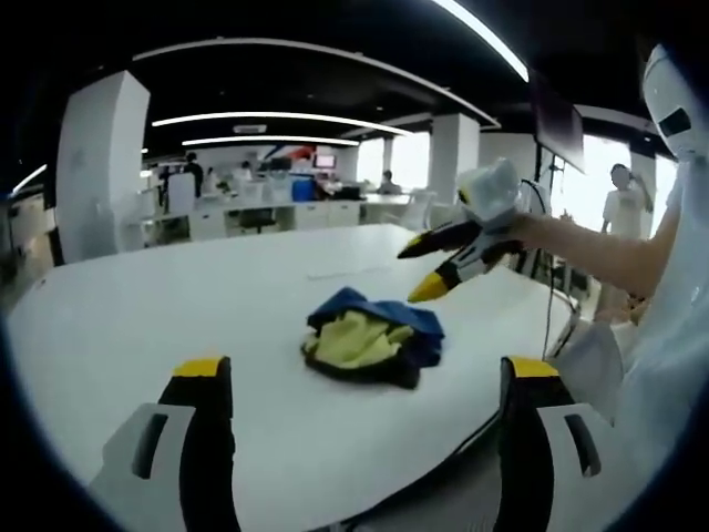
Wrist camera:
Give me the depth of pixel (257, 371). (in meters) A rough figure will do. Answer in JSON. -> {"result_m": 0.3}
For this image, determine the depth of pixel (218, 243). (in meters) A rough figure will do. Answer in JSON. -> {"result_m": 1.0}
Does pixel (507, 310) appear deeper in the image than pixel (245, 225)? Answer in JSON. -> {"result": false}
distance from pixel (245, 225) to pixel (507, 310)? (in meters) A rough figure will do. Answer in JSON. -> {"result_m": 3.4}
Let me know the depth of pixel (425, 122). (in meters) A rough figure will do. Answer in JSON. -> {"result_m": 4.9}
Is pixel (369, 90) nearer the camera than pixel (503, 80) is? Answer in JSON. -> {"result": false}
Give me the direct distance from pixel (503, 80) to pixel (257, 371). (in meters) A rough figure will do. Answer in JSON. -> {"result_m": 3.9}
